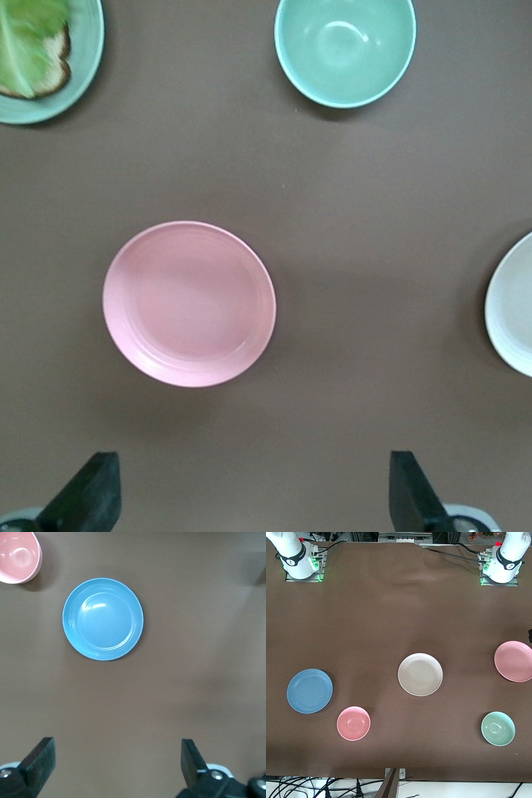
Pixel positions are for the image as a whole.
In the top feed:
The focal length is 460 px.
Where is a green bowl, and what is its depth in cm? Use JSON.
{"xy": [345, 47], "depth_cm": 47.2}
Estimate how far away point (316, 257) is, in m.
0.536
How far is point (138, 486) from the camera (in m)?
0.610
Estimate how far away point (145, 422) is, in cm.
58.8
